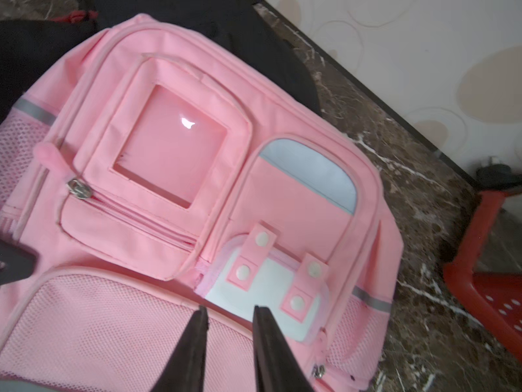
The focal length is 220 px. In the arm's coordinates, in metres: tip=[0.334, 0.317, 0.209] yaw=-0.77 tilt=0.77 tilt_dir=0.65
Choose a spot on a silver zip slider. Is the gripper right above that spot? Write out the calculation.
Silver zip slider: at (80, 191)
Where the gripper would land: (214, 293)
Offset right in the picture ≈ -0.102 m
Offset up in the picture ≈ 0.068 m
Picture right, in the arm's axes = (cos(yaw), sin(yaw)) = (cos(-0.77), sin(-0.77)) = (0.718, -0.696)
Picture up, in the arm's axes = (-sin(yaw), cos(yaw)) = (0.696, 0.718)
Move = offset right · picture right + offset up · picture up = -0.102 · (0.718, -0.696) + 0.068 · (0.696, 0.718) = (-0.026, 0.120) m
Goal = tip + move = (0.334, 0.317) + (-0.026, 0.120) = (0.308, 0.437) m
Distance to move = √((-0.026)² + 0.120²) = 0.123 m
Lined up (within 0.02 m)? 0.123 ≥ 0.02, so no
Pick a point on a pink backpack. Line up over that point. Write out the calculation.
Pink backpack: at (178, 189)
Where the gripper would land: (214, 293)
Offset right in the picture ≈ -0.035 m
Offset up in the picture ≈ 0.079 m
Picture right, in the arm's axes = (cos(yaw), sin(yaw)) = (cos(-0.77), sin(-0.77)) = (0.718, -0.696)
Picture up, in the arm's axes = (-sin(yaw), cos(yaw)) = (0.696, 0.718)
Move = offset right · picture right + offset up · picture up = -0.035 · (0.718, -0.696) + 0.079 · (0.696, 0.718) = (0.030, 0.081) m
Goal = tip + move = (0.334, 0.317) + (0.030, 0.081) = (0.364, 0.398) m
Distance to move = √(0.030² + 0.081²) = 0.086 m
Lined up already (within 0.02 m)? 0.086 ≥ 0.02, so no
